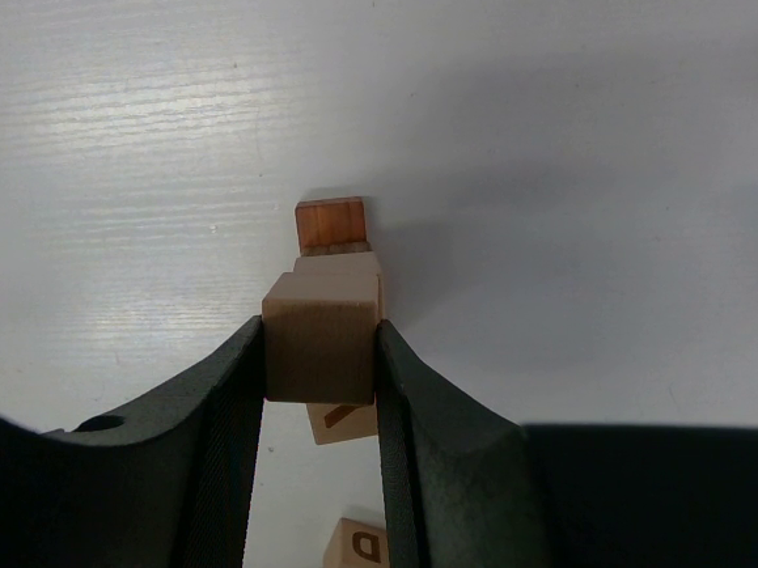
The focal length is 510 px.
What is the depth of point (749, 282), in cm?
24.6
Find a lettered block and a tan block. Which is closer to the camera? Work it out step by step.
Lettered block: pixel (335, 423), depth ≈ 18.1 cm
Tan block: pixel (321, 316), depth ≈ 14.0 cm
Depths: 14.0 < 18.1
Answer: tan block
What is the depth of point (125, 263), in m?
0.243
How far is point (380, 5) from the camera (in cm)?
21.2
